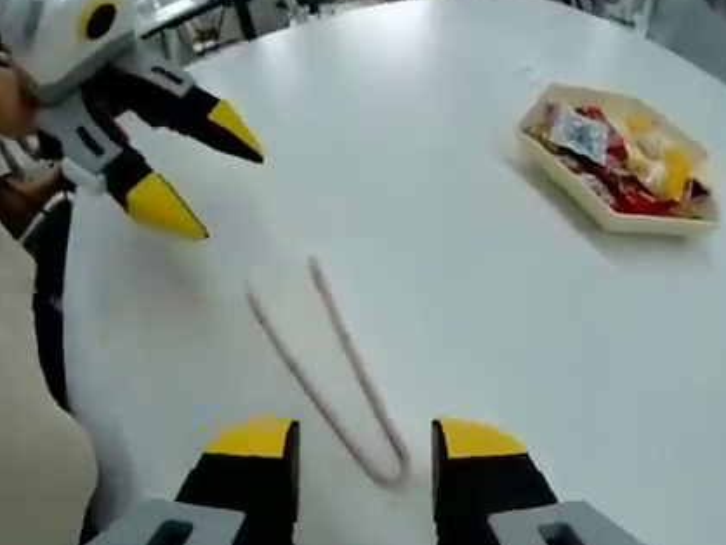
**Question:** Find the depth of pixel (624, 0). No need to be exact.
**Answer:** roughly 2654 mm

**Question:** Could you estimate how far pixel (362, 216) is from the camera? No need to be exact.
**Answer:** roughly 267 mm

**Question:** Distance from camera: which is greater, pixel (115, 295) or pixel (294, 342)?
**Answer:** pixel (115, 295)

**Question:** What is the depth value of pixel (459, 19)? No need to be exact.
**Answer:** roughly 579 mm

